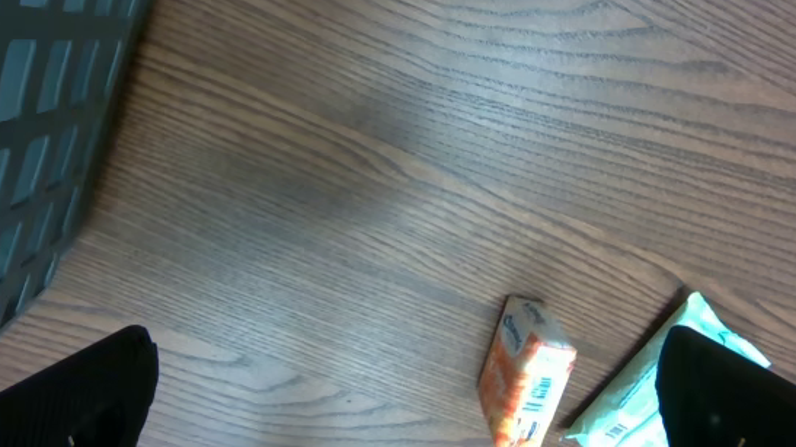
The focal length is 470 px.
**In the wrist camera's image, what's the vertical gap between the orange Kleenex tissue pack @ (531, 354) and the gripper's pointing direction? Tell me briefly.**
Move 121 millimetres down.

**Along the gripper's pointing direction, would the packet @ (622, 420) lie beyond a 100 millimetres advance? True or false?**
True.

**Which way is the orange Kleenex tissue pack @ (531, 354), left or right of the gripper jaws? Tell me briefly.**
Right, no doubt.

**Still short of the orange Kleenex tissue pack @ (531, 354) after the jaws advance 81 millimetres straight ahead? True or false?**
True.

